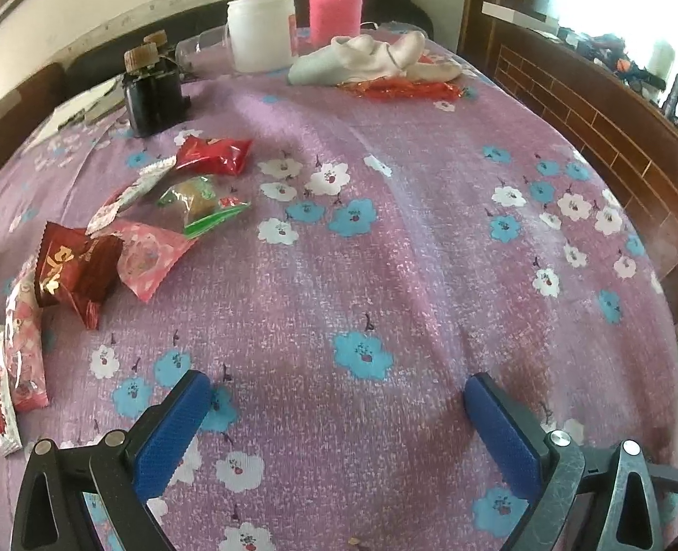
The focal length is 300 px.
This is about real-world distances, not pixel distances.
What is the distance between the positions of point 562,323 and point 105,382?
22.4 centimetres

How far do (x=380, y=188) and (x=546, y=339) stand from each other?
0.385 ft

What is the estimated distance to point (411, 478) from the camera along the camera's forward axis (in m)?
0.09

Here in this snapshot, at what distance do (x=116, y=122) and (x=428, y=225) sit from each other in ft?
1.23

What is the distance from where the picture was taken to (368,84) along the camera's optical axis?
0.737 feet

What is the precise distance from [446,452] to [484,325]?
5.8 centimetres

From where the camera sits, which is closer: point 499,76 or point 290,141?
point 290,141

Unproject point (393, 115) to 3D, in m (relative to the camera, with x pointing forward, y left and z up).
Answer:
(0.218, -0.044, 0.129)

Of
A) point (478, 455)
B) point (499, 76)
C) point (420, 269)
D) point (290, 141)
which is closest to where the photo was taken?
point (478, 455)

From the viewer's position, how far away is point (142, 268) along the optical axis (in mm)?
124

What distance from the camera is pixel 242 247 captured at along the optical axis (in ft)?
0.48

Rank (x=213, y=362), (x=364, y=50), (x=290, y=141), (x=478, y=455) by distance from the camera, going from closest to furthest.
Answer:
(x=478, y=455) < (x=213, y=362) < (x=290, y=141) < (x=364, y=50)

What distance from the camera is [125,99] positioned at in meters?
0.19

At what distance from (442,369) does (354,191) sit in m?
0.10

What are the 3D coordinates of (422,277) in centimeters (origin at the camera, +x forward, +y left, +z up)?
(13.6, -3.9, -0.1)

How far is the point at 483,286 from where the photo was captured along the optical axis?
0.13m

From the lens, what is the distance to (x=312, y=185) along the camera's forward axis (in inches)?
6.70

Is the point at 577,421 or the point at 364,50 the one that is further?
the point at 364,50

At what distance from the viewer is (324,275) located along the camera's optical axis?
136mm

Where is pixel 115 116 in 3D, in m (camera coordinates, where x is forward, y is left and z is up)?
(0.280, 0.296, 0.215)

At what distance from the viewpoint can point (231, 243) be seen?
14.7 cm

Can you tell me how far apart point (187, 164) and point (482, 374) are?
0.21 metres

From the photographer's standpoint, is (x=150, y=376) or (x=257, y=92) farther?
(x=257, y=92)
